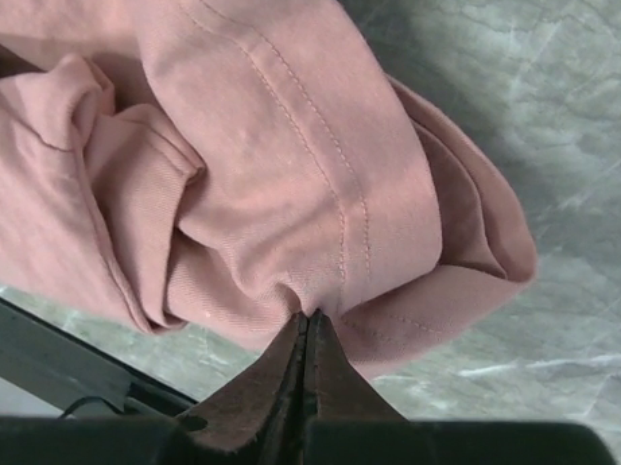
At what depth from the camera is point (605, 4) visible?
12.2 centimetres

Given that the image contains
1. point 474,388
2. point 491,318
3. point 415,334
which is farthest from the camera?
point 474,388

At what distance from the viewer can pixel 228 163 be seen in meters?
0.15

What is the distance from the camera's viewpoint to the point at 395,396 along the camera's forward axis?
245 millimetres

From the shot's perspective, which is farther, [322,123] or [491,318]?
[491,318]

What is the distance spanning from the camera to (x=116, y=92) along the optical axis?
18.7cm

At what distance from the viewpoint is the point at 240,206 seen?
15.9cm

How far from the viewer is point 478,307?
6.24 inches

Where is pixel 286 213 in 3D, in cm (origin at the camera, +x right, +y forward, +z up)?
(-0.7, 15.0, 0.5)

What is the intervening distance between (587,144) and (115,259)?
0.15 m

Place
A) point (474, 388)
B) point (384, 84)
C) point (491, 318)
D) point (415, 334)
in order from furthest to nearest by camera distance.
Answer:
point (474, 388), point (491, 318), point (415, 334), point (384, 84)

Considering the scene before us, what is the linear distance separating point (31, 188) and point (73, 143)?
23 mm

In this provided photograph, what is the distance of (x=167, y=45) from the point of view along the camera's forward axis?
0.15m

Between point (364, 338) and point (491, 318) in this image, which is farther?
point (491, 318)

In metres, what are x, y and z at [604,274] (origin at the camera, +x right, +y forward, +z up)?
(0.093, 0.163, -0.013)

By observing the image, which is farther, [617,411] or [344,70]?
[617,411]

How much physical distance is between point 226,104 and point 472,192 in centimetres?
7.2

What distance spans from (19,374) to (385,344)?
360mm

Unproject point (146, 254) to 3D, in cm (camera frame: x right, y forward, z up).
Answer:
(-5.4, 17.7, -0.7)

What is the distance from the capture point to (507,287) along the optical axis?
15.6cm

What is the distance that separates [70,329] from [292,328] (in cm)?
25.6

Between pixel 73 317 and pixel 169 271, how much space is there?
0.18m

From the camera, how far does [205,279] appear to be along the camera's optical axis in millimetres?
173
